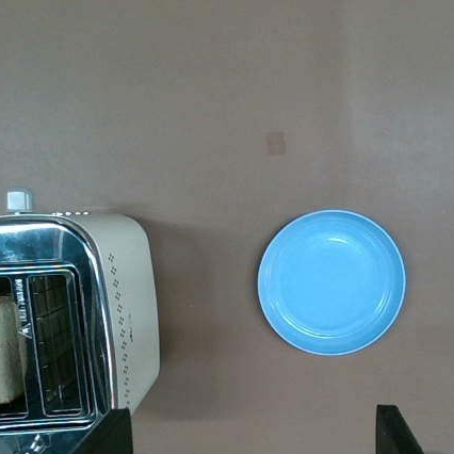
Input: Which half of a mirrored copy of this photo contains the blue plate located at column 333, row 269, left or right?
Output: left
Input: Seen through the front of a slide of this image, which side holds the toaster located at column 74, row 269, left or right?
Output: left
